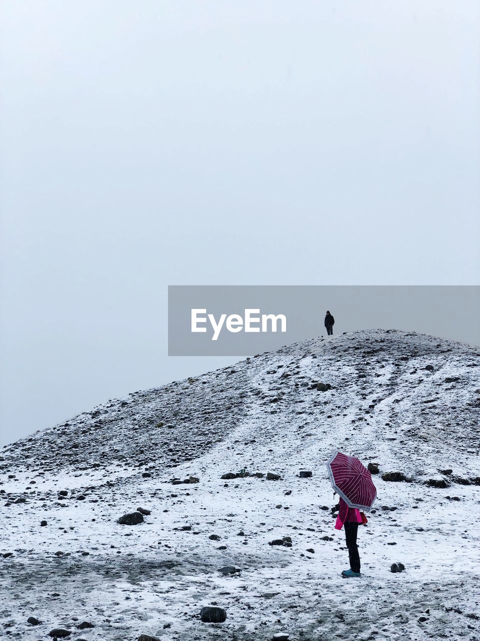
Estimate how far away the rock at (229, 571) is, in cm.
1013.3
